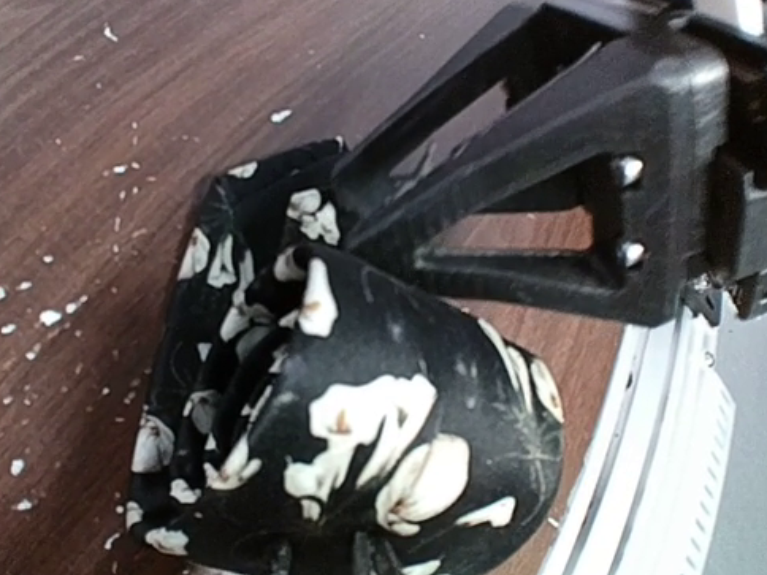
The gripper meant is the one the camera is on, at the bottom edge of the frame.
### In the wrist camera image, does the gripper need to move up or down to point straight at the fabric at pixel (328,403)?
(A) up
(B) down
(A)

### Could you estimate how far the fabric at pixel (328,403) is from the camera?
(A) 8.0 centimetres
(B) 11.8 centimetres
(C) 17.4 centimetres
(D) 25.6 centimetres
(A)

